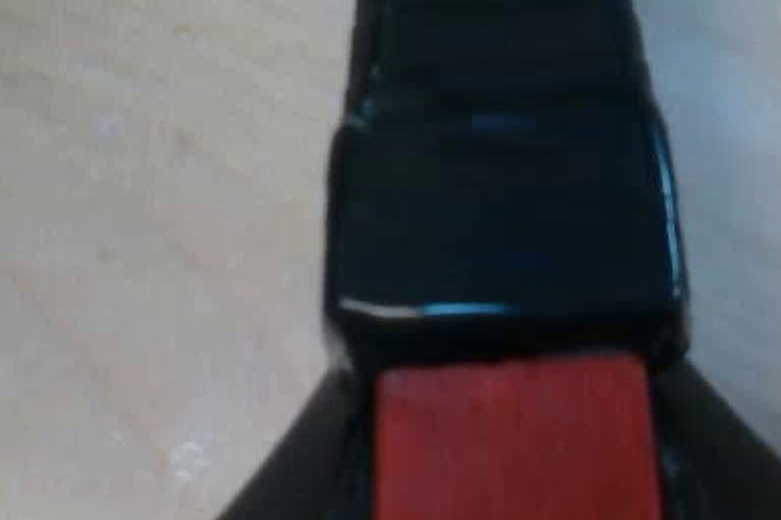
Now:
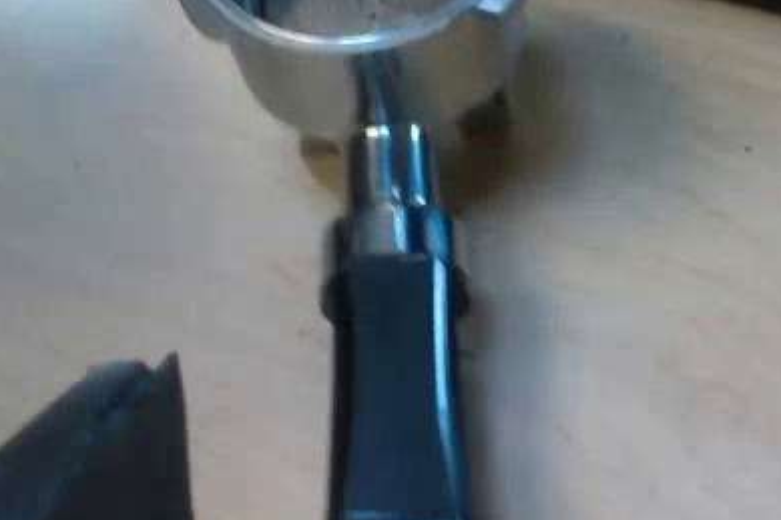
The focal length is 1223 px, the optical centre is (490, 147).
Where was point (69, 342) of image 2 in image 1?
out of view
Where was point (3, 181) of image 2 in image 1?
out of view
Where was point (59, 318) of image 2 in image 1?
out of view
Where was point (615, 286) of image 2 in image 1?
out of view
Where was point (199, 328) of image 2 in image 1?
out of view
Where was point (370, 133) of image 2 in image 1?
out of view
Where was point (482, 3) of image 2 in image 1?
out of view
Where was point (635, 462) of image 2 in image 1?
out of view
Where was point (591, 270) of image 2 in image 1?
out of view
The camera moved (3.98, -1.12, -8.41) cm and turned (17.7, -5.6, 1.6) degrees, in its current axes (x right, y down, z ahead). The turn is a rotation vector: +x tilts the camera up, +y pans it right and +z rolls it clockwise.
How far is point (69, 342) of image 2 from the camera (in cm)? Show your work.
Match in image 1: out of view, so can't triangulate
Estimated depth ≈ 24.5 cm
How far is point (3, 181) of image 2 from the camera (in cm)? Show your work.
Match in image 1: out of view, so can't triangulate
Estimated depth ≈ 27.5 cm
